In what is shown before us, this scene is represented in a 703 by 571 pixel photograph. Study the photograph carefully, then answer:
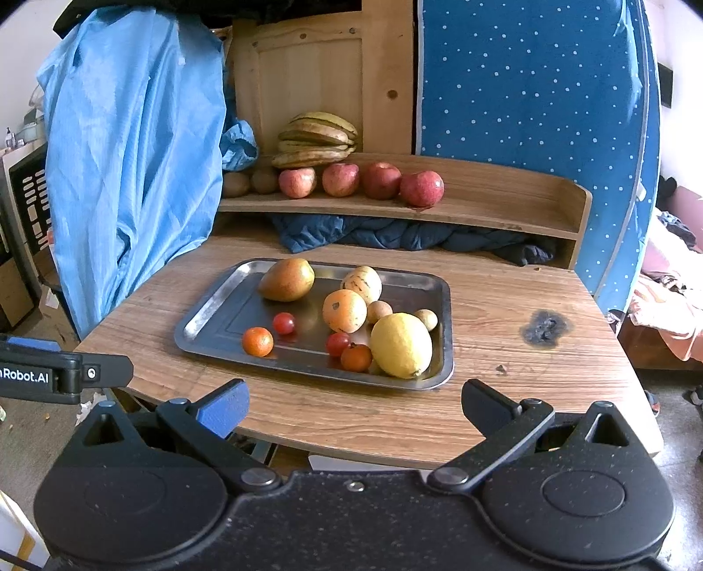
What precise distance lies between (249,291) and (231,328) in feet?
0.26

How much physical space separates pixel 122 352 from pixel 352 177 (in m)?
0.43

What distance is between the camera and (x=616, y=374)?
283 millimetres

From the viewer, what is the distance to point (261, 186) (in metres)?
0.56

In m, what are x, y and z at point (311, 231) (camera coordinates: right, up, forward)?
(-0.072, 0.117, 0.525)

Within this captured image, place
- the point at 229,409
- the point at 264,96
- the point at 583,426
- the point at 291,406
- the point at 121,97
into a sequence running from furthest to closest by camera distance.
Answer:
1. the point at 264,96
2. the point at 121,97
3. the point at 291,406
4. the point at 229,409
5. the point at 583,426

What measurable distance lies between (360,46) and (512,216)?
0.40 meters

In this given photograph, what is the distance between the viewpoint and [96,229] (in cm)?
34.8

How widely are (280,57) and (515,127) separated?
17.71 inches

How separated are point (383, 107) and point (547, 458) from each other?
0.59 meters

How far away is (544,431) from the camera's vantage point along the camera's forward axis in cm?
7.6

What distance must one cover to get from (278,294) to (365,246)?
0.20 meters

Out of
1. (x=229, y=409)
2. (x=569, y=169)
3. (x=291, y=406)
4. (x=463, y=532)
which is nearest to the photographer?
(x=463, y=532)

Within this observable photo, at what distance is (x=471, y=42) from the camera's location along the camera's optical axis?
39.1 cm

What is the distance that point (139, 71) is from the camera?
1.030 ft

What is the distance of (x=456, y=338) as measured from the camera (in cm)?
35.0

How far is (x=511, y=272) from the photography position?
0.47 meters

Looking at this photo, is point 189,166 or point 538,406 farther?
point 189,166

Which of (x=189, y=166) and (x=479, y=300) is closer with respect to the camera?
(x=479, y=300)

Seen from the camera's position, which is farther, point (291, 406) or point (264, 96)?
point (264, 96)

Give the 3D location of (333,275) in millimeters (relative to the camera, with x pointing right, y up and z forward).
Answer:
(-31, 37, 452)

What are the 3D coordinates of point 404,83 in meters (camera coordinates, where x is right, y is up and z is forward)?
(0.084, 0.378, 0.472)

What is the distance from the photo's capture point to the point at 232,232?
60.3 cm
